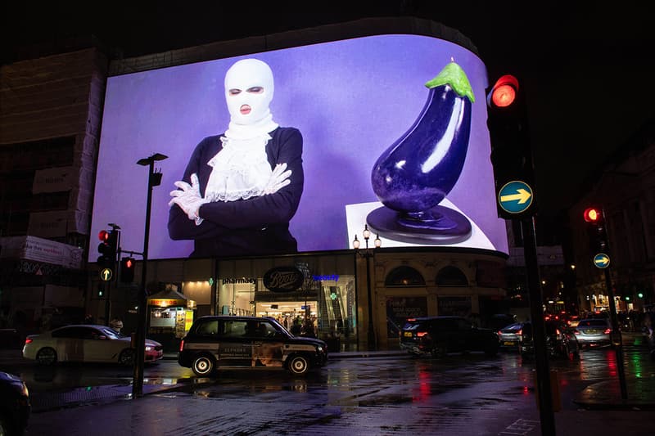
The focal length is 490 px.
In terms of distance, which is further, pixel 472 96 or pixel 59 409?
pixel 472 96

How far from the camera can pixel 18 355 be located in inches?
894

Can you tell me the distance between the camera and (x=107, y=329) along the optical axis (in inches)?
739

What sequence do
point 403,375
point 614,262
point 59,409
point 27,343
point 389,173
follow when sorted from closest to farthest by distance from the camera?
1. point 59,409
2. point 403,375
3. point 27,343
4. point 389,173
5. point 614,262

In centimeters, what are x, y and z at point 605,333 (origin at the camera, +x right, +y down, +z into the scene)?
(1366, 567, 2398)

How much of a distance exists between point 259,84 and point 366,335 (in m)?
21.2

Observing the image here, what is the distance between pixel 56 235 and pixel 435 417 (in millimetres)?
41495

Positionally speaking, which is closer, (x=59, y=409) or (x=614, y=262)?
(x=59, y=409)

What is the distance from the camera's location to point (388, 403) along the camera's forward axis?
31.1 feet

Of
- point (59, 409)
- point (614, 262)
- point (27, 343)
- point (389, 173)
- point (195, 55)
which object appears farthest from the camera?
point (614, 262)

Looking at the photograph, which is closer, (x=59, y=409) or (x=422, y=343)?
(x=59, y=409)

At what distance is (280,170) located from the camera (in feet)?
118

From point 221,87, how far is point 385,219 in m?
17.8

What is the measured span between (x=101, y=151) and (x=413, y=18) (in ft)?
94.6

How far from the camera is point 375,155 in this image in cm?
3519

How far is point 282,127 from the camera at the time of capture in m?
37.3

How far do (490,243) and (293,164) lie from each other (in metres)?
15.7

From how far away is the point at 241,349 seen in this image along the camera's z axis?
1523 centimetres

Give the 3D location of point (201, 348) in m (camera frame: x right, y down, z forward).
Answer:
(-3.97, 4.11, 15.33)

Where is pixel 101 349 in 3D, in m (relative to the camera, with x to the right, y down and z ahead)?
(-8.23, 4.79, 17.75)

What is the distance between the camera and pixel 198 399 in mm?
10445

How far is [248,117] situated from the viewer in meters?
38.3

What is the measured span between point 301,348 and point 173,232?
2516 cm
